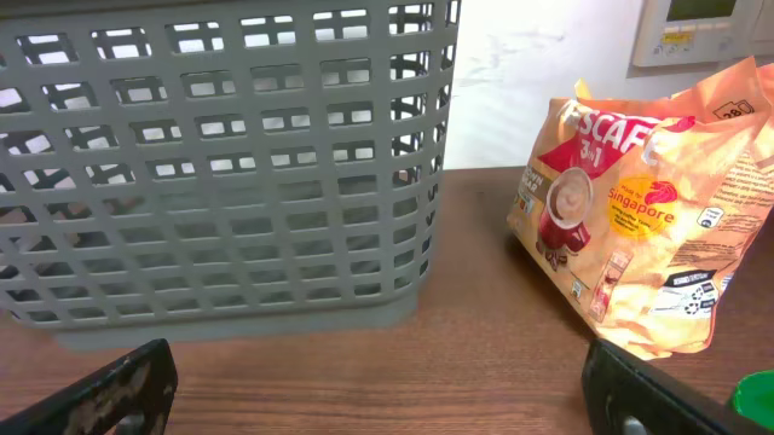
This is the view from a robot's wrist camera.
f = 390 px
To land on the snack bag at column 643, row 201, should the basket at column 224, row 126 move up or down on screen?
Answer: down
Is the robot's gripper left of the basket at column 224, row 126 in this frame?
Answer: No
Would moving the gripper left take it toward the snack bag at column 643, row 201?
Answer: No
